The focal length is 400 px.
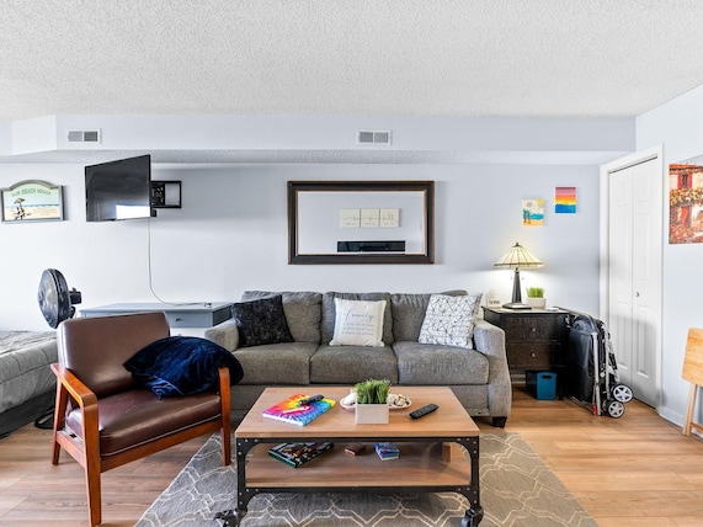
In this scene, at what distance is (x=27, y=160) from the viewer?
377 centimetres

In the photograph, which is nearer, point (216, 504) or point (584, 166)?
point (216, 504)

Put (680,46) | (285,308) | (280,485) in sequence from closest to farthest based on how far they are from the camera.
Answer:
(280,485), (680,46), (285,308)

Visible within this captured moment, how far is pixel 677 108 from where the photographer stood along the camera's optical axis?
2.91m

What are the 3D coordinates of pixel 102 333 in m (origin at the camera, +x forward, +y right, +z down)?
(2.46, -1.48, 0.42)

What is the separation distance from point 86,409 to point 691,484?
3.06 meters

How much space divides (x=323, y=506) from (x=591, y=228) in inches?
135

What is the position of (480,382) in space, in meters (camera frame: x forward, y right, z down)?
(2.86, 0.92, 0.84)

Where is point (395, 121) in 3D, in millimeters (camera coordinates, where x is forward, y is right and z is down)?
(3411, 378, -1201)

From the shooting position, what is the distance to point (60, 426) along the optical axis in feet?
7.79

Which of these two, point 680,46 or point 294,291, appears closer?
point 680,46

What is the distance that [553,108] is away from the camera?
10.5 ft

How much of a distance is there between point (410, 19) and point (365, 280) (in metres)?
2.35

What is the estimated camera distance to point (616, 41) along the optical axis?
218 cm

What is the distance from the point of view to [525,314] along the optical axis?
3.38 metres

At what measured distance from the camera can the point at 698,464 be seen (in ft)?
7.55

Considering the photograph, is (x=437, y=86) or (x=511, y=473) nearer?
(x=511, y=473)

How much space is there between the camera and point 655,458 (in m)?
2.38

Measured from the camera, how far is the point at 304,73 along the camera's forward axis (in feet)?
8.60

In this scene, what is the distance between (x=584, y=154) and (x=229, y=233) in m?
3.29

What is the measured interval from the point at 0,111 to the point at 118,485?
3.09 meters

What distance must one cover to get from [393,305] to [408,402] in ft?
4.86

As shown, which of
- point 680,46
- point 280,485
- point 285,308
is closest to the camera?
point 280,485
